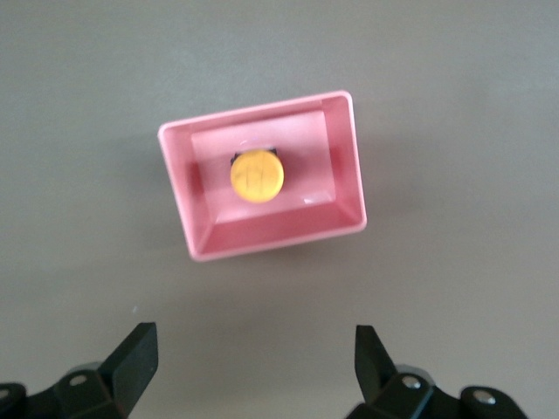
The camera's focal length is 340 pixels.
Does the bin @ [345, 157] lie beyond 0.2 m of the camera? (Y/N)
Y.
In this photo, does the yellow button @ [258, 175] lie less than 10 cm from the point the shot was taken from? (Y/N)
N.
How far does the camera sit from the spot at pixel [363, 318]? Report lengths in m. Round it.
0.37 m.
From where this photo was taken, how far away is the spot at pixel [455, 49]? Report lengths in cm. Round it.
31 cm.
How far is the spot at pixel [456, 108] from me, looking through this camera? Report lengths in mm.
325 mm.
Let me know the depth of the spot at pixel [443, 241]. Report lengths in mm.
356 mm.
